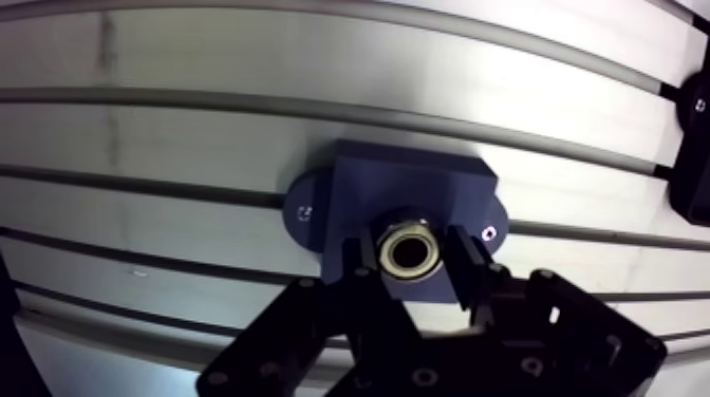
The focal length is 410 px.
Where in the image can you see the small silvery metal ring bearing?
(407, 228)

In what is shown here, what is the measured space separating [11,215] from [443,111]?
284mm

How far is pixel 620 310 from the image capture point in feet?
0.820

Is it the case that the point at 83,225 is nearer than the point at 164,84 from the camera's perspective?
No

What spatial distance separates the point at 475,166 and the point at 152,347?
244 mm

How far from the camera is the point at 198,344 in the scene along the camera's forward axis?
25.9 centimetres

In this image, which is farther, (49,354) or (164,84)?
(49,354)

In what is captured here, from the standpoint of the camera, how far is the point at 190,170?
20.0 centimetres

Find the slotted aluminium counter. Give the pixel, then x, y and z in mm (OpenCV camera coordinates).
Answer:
[190,128], at (-74, -37, 190)

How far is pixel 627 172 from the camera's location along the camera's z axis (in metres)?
0.200

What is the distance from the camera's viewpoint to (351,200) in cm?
18.0

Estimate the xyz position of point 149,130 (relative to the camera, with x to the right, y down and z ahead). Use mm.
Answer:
(-98, -37, 190)

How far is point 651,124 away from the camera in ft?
0.607

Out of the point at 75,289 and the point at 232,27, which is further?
the point at 75,289

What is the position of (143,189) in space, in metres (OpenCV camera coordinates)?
(-0.110, -0.007, 0.209)

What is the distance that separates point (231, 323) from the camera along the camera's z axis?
24.8cm

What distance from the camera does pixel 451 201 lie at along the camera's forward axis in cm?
18.1

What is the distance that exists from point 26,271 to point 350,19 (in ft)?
0.927

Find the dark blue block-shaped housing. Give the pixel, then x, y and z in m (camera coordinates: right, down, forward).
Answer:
(410, 188), at (0.031, -0.006, 0.178)

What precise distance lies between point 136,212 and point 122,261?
4.1 centimetres
